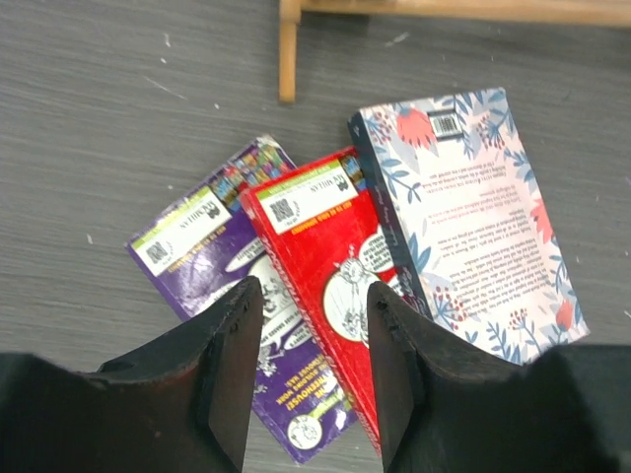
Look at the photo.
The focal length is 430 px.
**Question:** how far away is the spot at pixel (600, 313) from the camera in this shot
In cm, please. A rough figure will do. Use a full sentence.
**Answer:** The distance between the lens and the spot at pixel (600, 313) is 34 centimeters.

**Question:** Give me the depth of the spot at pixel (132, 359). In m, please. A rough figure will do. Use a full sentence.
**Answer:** Along the camera's viewing axis, the spot at pixel (132, 359) is 0.08 meters out.

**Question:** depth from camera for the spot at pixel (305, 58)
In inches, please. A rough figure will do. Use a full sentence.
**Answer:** The z-distance from the camera to the spot at pixel (305, 58) is 14 inches.

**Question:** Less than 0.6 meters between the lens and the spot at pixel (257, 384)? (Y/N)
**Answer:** Y.

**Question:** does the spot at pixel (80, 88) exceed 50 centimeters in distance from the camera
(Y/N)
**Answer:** N.

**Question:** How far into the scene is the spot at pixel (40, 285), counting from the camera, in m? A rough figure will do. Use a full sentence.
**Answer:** The z-distance from the camera to the spot at pixel (40, 285) is 0.31 meters.

